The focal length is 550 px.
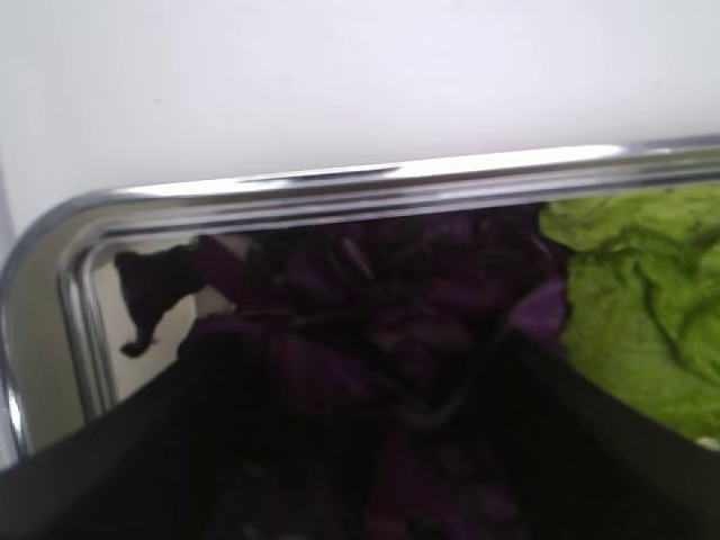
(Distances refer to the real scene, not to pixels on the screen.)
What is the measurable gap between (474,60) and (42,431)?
133mm

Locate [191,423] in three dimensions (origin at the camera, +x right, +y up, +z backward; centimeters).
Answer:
(-2.8, -3.0, -9.3)

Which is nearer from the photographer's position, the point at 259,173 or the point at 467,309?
the point at 467,309

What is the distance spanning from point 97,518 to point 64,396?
0.083m

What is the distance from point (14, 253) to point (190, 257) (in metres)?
0.035

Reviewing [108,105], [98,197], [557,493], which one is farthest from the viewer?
[108,105]

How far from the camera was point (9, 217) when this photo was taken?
13.8 cm

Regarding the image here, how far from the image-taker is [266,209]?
111 millimetres

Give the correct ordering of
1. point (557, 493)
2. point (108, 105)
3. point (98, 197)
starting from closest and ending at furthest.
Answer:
1. point (557, 493)
2. point (98, 197)
3. point (108, 105)

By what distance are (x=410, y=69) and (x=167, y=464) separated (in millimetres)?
101

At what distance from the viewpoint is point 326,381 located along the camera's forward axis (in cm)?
11.4

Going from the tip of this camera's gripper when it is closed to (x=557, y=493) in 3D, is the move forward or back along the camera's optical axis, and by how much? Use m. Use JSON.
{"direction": "back", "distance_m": 0.034}

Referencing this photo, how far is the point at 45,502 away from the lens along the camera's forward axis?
60 millimetres

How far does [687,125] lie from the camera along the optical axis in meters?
0.139

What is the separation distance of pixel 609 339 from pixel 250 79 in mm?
104

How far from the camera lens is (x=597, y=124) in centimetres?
13.9

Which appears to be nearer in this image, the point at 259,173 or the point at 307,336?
the point at 307,336

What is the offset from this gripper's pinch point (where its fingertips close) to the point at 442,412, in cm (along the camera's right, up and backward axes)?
(1.7, -1.0, -0.2)

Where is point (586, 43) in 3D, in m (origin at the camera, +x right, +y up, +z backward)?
(0.055, 0.049, -0.136)

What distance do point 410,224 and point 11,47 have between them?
105 millimetres

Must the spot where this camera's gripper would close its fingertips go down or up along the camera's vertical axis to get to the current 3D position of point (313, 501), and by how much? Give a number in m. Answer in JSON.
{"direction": "down", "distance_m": 0.032}

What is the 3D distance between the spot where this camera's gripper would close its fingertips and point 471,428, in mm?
28

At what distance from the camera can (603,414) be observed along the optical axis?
0.269 feet

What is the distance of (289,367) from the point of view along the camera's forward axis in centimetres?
11.4

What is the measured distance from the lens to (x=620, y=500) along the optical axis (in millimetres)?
66

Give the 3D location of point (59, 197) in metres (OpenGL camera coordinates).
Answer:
(-0.075, 0.012, -0.137)

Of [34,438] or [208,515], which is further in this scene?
[34,438]
